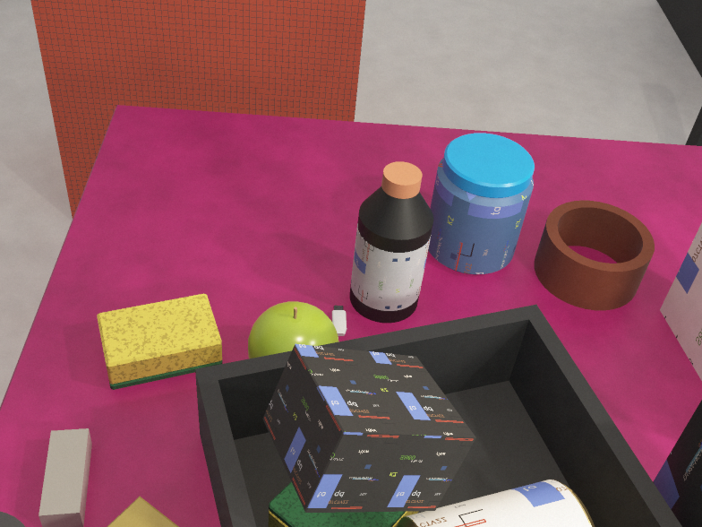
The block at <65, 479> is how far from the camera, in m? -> 0.557 metres
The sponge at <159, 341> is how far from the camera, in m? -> 0.637 metres
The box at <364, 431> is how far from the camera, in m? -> 0.449 metres
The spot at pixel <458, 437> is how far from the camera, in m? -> 0.482 metres
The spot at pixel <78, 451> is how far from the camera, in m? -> 0.574 metres
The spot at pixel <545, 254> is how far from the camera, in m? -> 0.747 metres
